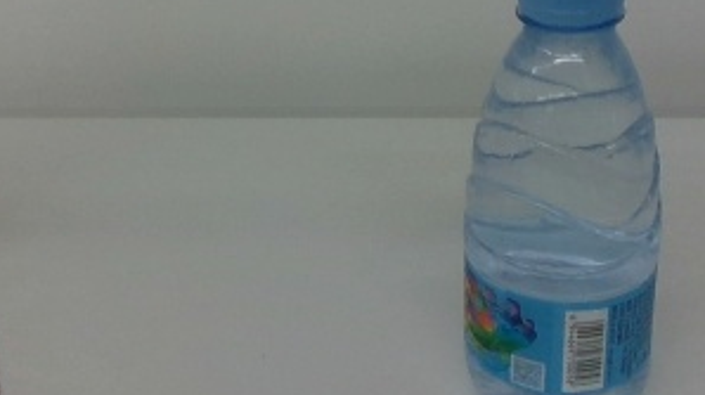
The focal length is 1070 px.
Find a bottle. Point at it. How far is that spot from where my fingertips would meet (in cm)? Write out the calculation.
Where the fingertips would meet: at (407, 378), depth ≈ 11.9 cm
Bottle: at (564, 188), depth ≈ 33.4 cm
Ahead = object depth − fingertip depth = 33.4 − 11.9 = 21.5 cm
Right of the fingertips ≈ 6.1 cm
Down from the fingertips ≈ -0.2 cm
Distance = √(ahead² + right² + down²) = √(21.5² + 6.1² + (-0.2)²) = 22.3 cm
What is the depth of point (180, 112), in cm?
68.8
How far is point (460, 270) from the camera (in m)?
0.475
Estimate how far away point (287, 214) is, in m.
0.520
